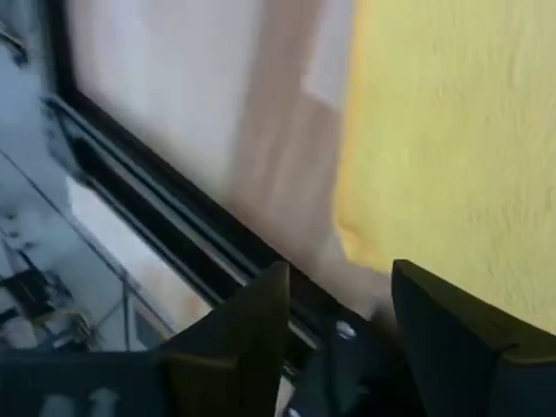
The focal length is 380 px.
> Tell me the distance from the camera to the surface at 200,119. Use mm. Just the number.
252
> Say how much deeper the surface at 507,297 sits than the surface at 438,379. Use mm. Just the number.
83
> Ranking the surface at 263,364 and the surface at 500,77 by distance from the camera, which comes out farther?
surface at 500,77
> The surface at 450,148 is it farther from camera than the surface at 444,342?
Yes
